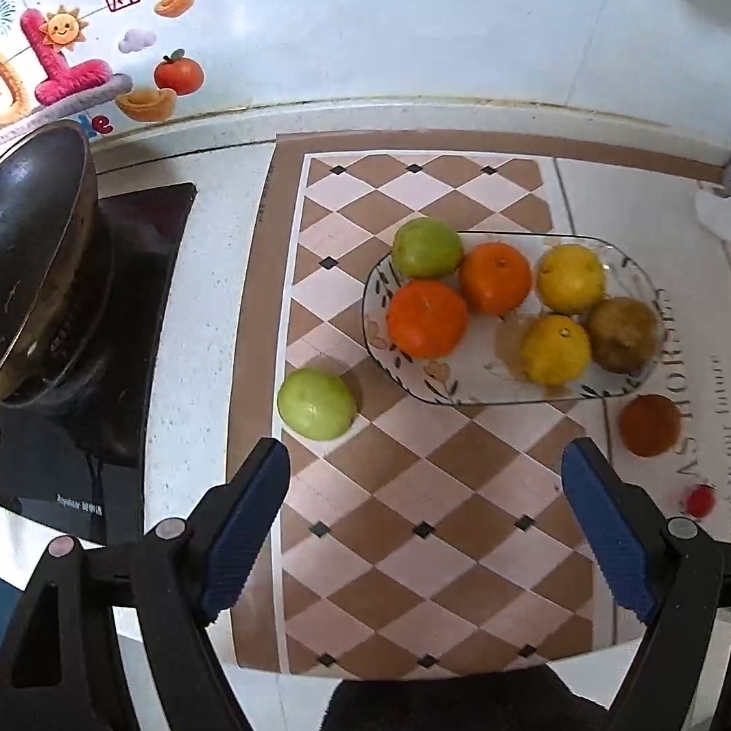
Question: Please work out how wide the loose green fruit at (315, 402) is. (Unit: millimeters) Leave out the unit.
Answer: 61

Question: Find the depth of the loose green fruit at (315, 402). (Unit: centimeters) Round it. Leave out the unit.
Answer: 29

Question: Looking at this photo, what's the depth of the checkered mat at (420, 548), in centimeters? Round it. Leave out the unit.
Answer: 30

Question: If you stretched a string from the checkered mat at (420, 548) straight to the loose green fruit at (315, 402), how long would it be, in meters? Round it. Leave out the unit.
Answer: 0.14

